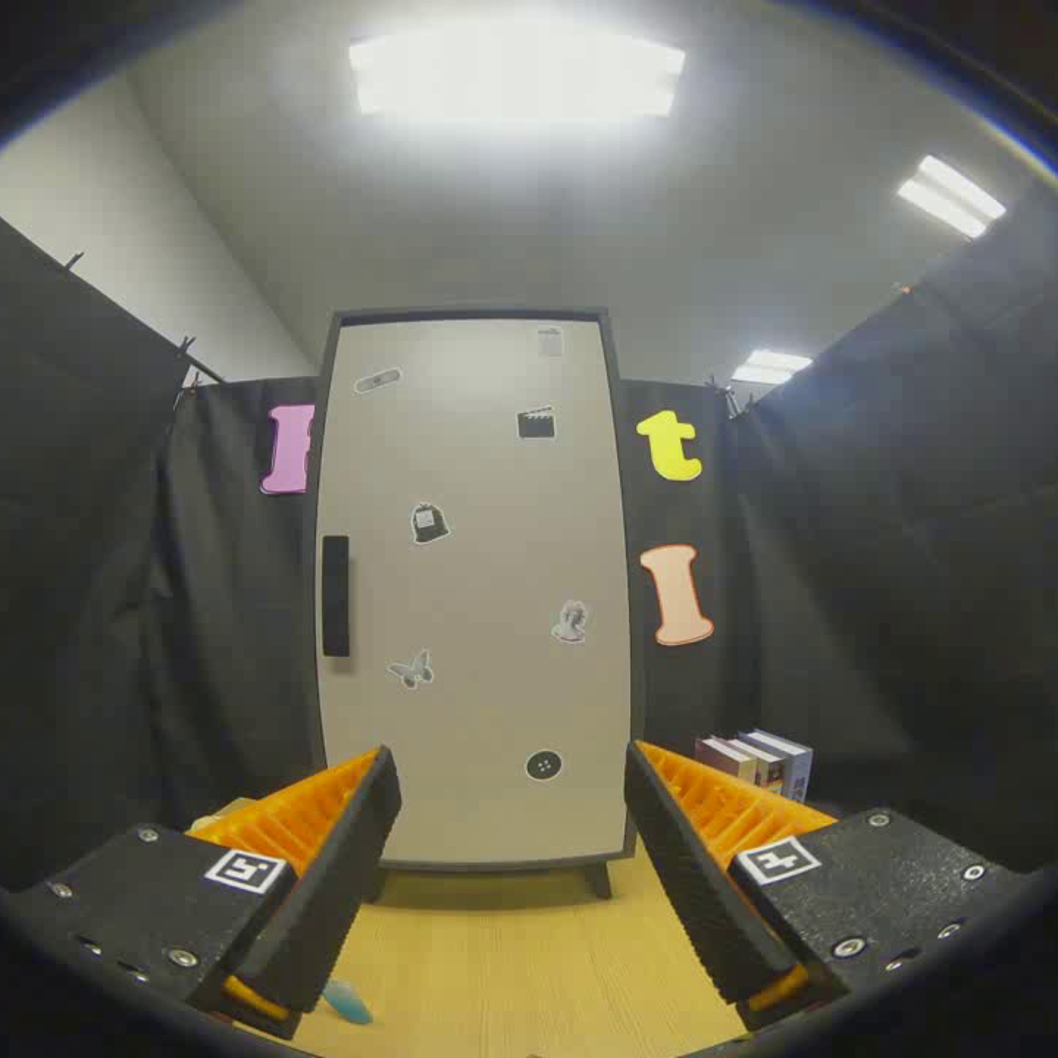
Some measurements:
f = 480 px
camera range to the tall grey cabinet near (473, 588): 49 cm.
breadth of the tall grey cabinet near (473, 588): 32 cm.
